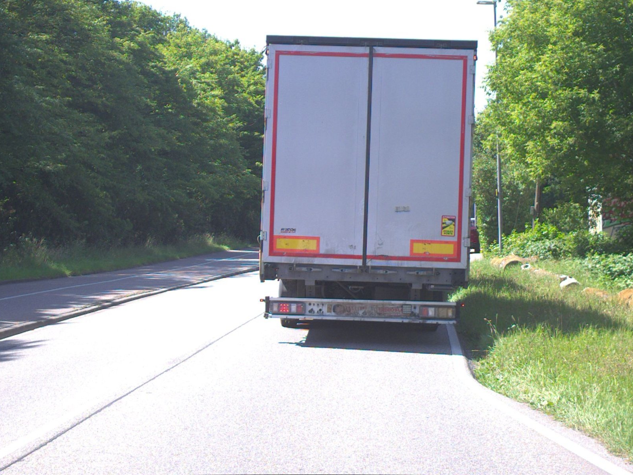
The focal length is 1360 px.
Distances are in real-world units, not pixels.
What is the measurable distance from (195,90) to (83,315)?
41.8 m

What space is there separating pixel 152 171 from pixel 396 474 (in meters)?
55.5

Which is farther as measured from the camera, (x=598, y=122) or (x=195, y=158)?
(x=195, y=158)

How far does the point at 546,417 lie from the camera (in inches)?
424

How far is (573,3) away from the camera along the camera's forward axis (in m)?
33.9

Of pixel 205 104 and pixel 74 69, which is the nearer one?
pixel 74 69

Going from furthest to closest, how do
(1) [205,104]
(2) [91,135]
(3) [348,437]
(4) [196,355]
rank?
(1) [205,104], (2) [91,135], (4) [196,355], (3) [348,437]

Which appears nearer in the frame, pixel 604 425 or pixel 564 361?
pixel 604 425

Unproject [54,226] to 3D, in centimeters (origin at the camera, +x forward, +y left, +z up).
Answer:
(5069, 983, 41)

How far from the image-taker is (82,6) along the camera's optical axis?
49.5m

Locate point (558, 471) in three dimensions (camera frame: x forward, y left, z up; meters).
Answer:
(8.38, -1.49, -1.43)

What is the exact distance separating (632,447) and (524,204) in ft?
139

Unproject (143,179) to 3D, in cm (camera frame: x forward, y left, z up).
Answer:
(5714, 730, 244)

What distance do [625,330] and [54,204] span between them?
36.4m

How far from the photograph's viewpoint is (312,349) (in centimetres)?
1624

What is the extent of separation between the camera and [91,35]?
168 feet

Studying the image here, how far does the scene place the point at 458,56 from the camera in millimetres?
15907

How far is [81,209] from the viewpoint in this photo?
175 ft

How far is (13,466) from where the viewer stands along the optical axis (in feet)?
27.2

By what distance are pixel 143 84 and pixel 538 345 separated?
44.4m

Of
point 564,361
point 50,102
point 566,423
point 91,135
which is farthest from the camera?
point 91,135

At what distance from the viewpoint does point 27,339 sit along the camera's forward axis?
19.3 m

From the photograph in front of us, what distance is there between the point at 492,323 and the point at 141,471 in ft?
33.8
